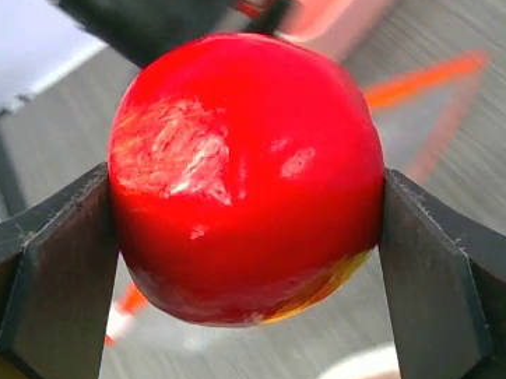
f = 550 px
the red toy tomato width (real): 6.5 centimeters
